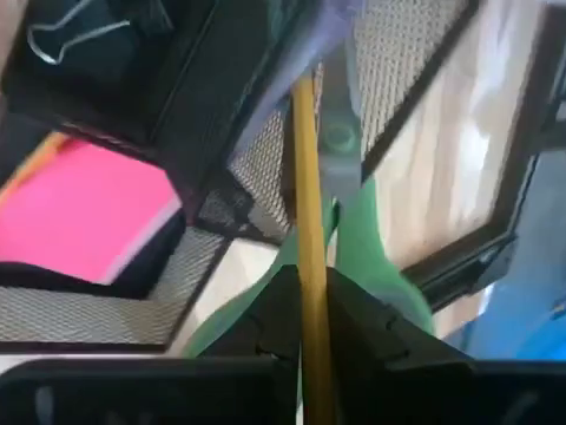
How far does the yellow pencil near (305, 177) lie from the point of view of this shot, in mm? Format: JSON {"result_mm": 100}
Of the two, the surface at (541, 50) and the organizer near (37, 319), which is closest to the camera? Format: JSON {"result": "organizer near (37, 319)"}
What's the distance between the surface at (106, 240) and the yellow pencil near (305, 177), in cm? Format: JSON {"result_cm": 15}
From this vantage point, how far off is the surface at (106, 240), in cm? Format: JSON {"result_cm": 20}
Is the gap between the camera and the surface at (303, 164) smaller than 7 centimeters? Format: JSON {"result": false}
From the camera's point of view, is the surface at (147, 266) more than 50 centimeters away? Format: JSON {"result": false}
